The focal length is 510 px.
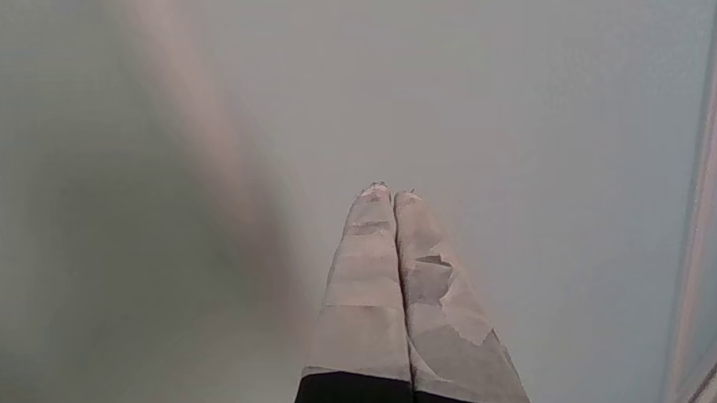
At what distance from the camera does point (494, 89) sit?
1.318ft

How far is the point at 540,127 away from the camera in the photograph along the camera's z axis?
0.448 metres

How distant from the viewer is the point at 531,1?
38.7 centimetres

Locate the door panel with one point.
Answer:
(506, 66)

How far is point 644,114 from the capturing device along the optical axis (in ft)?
1.766

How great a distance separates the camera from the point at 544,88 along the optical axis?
43.8cm
